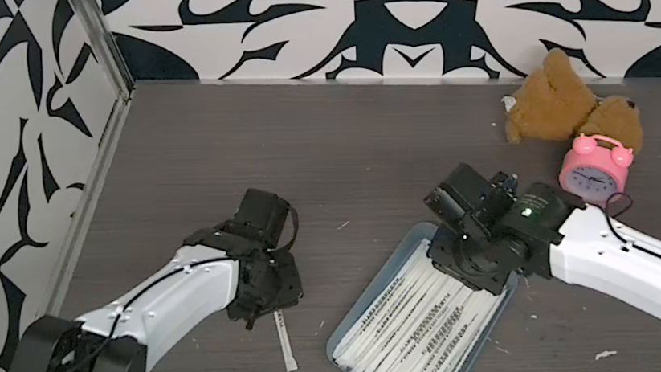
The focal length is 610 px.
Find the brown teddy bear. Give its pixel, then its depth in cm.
(556, 102), 107.9 cm
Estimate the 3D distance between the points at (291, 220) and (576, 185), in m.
0.52
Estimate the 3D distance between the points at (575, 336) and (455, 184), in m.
0.42
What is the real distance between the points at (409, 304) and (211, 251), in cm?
38.1
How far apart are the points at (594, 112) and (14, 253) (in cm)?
97.1
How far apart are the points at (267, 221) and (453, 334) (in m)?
0.34
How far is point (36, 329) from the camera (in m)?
0.46
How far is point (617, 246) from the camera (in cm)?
53.0
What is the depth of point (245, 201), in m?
0.75
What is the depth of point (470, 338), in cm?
89.3
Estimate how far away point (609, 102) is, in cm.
106.9
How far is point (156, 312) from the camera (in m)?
0.52
